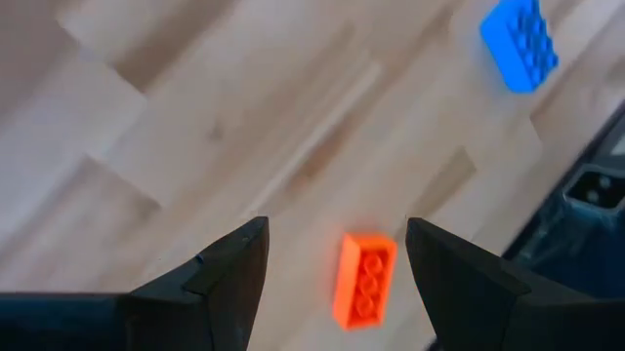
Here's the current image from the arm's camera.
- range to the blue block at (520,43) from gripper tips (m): 0.216
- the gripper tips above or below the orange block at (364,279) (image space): above
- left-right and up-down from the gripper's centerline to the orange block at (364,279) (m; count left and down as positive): (-0.025, 0.089)
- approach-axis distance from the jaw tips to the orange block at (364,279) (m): 0.091
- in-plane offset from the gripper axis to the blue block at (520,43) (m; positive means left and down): (-0.139, -0.070)
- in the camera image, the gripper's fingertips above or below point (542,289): above
